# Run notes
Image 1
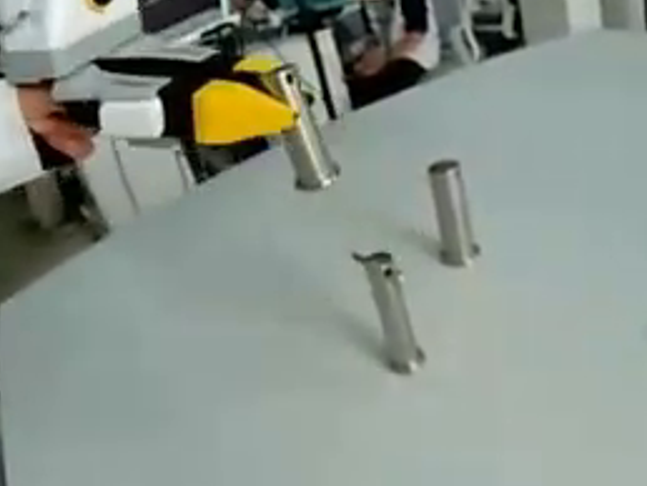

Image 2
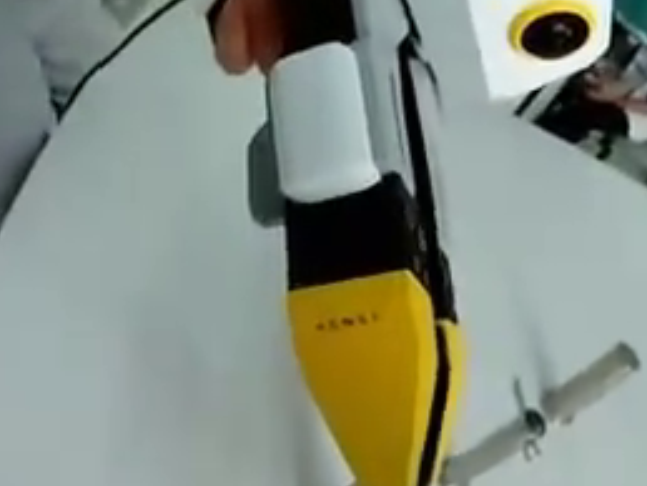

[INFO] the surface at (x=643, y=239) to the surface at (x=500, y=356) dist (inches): 14.3
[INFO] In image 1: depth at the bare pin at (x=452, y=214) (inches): 12.4
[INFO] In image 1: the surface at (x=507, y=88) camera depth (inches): 26.3
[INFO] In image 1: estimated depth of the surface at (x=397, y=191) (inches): 18.1
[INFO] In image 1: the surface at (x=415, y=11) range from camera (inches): 90.2
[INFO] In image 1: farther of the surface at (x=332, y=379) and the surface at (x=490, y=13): surface at (x=490, y=13)
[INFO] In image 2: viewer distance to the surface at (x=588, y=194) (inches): 21.4
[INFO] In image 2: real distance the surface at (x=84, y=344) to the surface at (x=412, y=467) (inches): 6.4
